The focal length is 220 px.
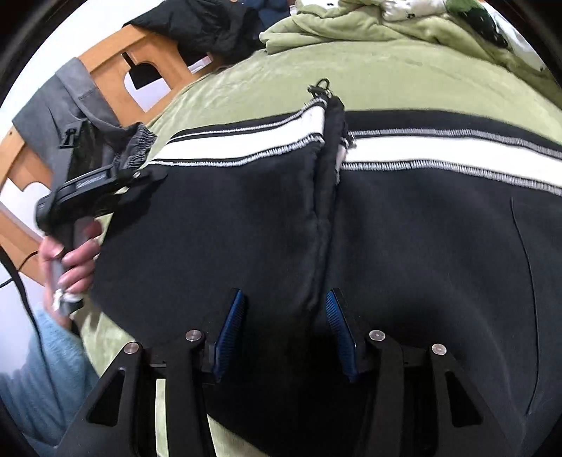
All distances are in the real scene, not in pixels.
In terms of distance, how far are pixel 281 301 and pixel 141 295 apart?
0.13 metres

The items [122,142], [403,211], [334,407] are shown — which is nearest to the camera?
[334,407]

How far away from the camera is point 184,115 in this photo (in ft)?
1.40

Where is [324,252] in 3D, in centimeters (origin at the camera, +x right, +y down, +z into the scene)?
(2.3, 0.7, 12.2)

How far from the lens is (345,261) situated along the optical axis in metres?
0.12

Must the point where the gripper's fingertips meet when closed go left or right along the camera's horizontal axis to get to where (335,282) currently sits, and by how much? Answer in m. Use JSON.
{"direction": "right", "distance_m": 0.027}

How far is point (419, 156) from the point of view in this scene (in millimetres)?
132

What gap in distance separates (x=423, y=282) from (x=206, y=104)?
517 millimetres

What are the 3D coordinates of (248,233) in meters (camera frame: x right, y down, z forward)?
(-0.025, -0.004, 0.147)

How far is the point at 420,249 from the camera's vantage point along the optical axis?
10.6 centimetres

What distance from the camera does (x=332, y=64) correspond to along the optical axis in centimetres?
30.7

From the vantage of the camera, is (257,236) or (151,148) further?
(151,148)

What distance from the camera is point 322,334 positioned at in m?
0.10

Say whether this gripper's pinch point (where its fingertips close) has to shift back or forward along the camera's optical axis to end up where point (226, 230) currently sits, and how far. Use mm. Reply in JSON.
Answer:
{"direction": "forward", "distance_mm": 26}

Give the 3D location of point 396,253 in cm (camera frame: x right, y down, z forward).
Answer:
(6.2, 0.8, 11.0)

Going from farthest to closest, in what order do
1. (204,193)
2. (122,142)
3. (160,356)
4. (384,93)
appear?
(122,142), (384,93), (204,193), (160,356)

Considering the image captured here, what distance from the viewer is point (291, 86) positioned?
0.962 feet

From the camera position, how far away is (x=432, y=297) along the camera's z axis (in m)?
0.09

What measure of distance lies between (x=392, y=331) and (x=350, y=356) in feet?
0.13

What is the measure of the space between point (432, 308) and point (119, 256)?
272 millimetres

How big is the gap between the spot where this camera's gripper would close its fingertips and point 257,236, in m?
0.04

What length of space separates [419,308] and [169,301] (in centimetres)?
16.6

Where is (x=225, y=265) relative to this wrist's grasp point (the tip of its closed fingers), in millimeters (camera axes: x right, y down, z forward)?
(-42, -18, 13)

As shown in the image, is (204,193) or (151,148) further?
(151,148)

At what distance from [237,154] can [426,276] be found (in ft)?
0.58

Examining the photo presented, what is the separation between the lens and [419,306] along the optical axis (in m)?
0.09
